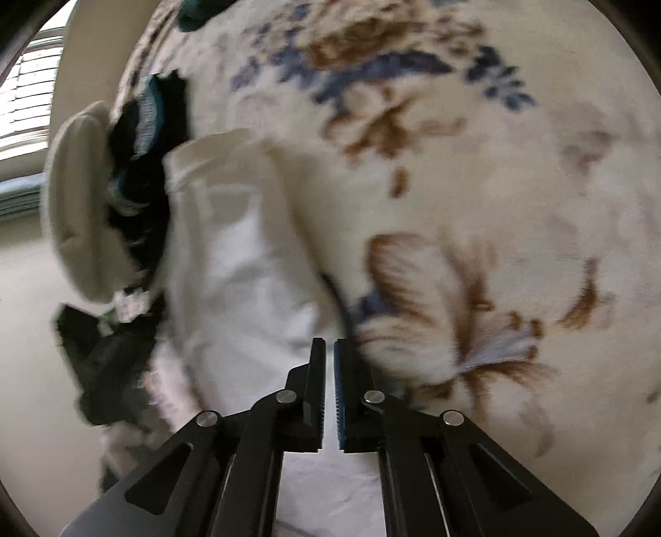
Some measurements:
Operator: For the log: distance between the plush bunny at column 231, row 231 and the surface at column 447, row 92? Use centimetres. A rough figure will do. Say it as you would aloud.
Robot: No plush bunny visible
Operator: The surface at column 419, row 379 vs the surface at column 458, row 216, which is nearer the lens?
Robot: The surface at column 458, row 216
Operator: Locate the floral blanket with one point.
Robot: column 475, row 174
Operator: Report the depth value at the surface at column 410, row 404. Use centimetres. A rough figure will do. Say it as you would aloud.
Robot: Fourteen centimetres
